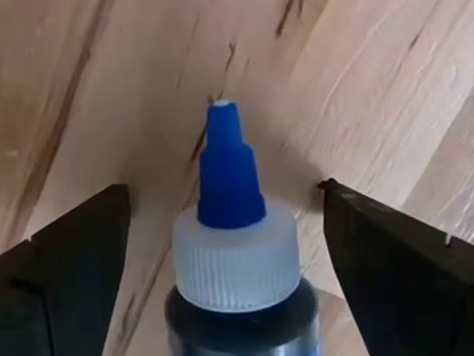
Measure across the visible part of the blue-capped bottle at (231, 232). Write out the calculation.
Physical size ≈ 2.7 cm
Edges: (174, 232), (295, 232)
Size in pixels = 295 - 174 = 121 px
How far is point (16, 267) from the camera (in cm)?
6.4
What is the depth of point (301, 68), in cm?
10.2
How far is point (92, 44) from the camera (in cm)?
9.9
